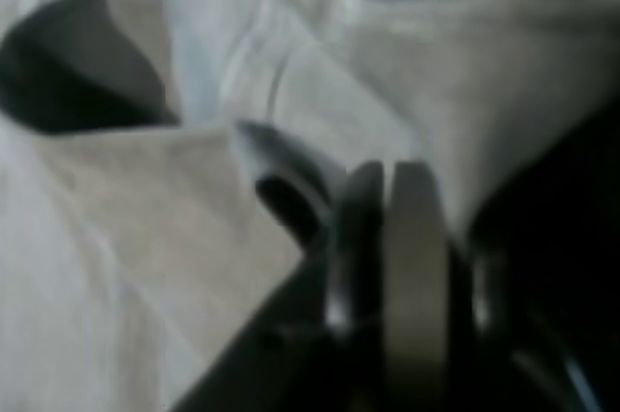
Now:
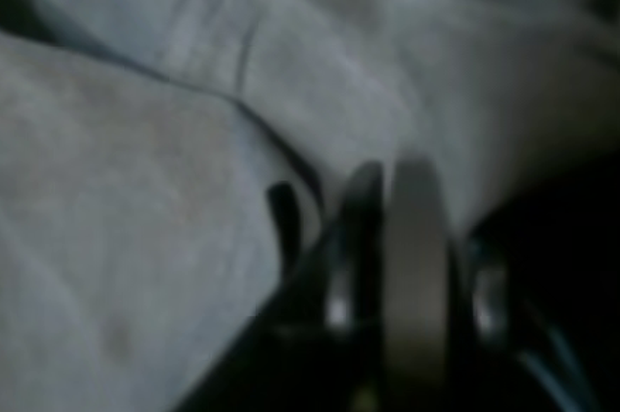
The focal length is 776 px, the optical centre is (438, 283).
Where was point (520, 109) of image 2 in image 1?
moved
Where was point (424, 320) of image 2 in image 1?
moved
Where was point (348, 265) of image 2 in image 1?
on the gripper
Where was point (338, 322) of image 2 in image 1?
on the gripper
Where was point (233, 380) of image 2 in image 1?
on the gripper
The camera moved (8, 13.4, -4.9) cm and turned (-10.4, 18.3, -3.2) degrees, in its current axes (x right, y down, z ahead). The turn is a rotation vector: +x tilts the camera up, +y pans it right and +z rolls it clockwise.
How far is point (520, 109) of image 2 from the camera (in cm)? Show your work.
In image 1: it moved, so can't triangulate
Depth ≈ 10.4 cm
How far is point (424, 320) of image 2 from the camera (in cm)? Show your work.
In image 1: it moved, so can't triangulate
Depth ≈ 9.0 cm
